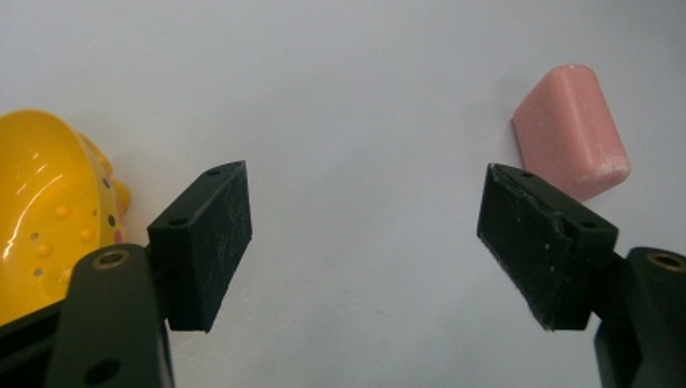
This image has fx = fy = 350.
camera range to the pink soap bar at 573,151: 19.1 centimetres
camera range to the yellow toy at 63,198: 19.4 centimetres
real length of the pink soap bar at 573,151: 7.6 centimetres
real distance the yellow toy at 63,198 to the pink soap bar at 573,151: 28.3 centimetres
